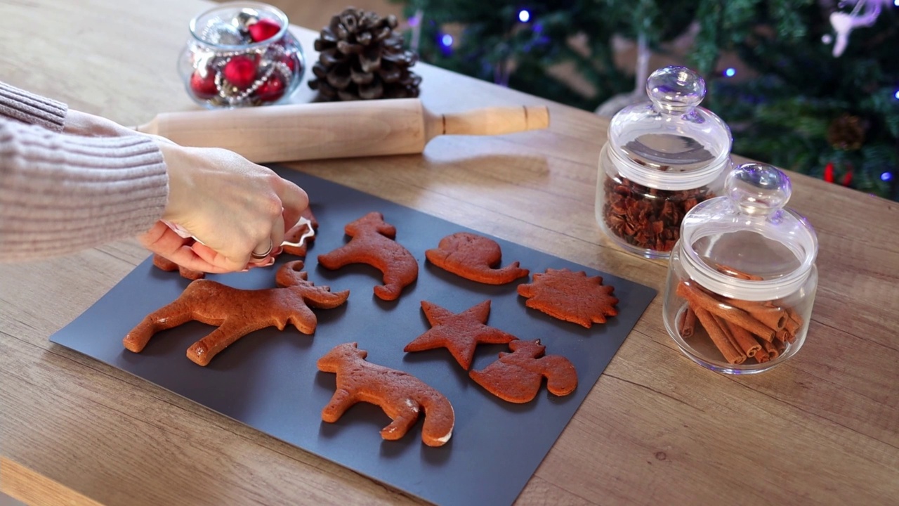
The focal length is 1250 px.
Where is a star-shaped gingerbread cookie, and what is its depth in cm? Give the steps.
Position in the image: (458, 332)
Edge pixels: (405, 345), (514, 336)
Apparent span = √((514 − 405)² + (345 − 336)²) = 109 px
Actual span ≈ 7.7 cm
Distance = focal length × actual span / apparent span = 1250 × 7.7 / 109 = 88.3 cm
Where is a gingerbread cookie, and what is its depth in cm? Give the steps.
Position in the image: (239, 310)
Edge pixels: (122, 341), (349, 291)
Apparent span = √((349 − 122)² + (341 − 291)²) = 232 px
Actual span ≈ 16.5 cm
Distance = focal length × actual span / apparent span = 1250 × 16.5 / 232 = 88.9 cm
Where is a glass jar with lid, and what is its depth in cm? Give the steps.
Position in the image: (742, 276)
Edge pixels: (725, 372), (761, 165)
Apparent span = √((761 − 725)² + (372 − 165)²) = 210 px
Actual span ≈ 14.2 cm
Distance = focal length × actual span / apparent span = 1250 × 14.2 / 210 = 84.5 cm
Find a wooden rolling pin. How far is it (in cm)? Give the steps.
Position in the image: (334, 127)
Edge pixels: (140, 131), (546, 124)
Apparent span = √((546 − 140)² + (131 − 124)²) = 406 px
Actual span ≈ 34.0 cm
Distance = focal length × actual span / apparent span = 1250 × 34.0 / 406 = 104.7 cm
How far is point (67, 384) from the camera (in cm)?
85.8
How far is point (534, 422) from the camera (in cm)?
82.8
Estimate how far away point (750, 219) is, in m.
0.848
